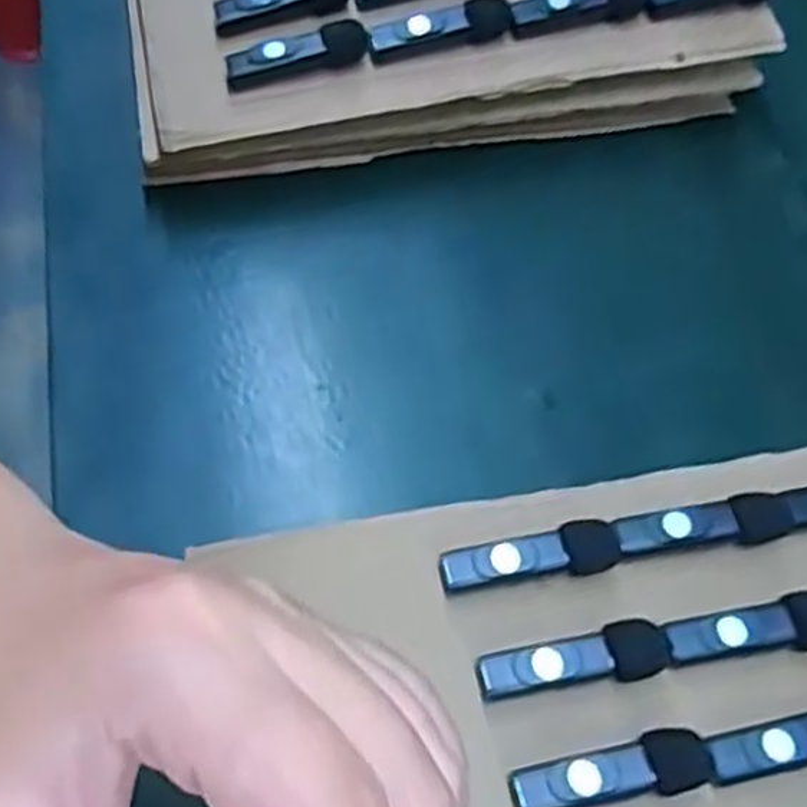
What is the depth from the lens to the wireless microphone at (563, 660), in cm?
34.2
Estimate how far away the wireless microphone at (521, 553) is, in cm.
36.4
